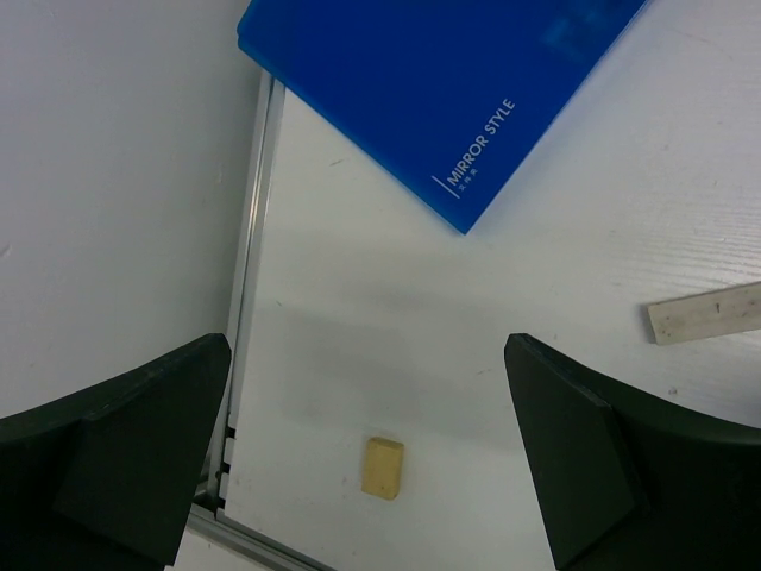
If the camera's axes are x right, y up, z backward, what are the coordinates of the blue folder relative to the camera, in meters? (0.036, 0.115, -0.261)
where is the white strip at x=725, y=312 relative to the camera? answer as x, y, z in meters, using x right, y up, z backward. (0.157, -0.009, -0.210)
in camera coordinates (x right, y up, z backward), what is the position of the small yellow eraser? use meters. (0.000, -0.099, -0.281)
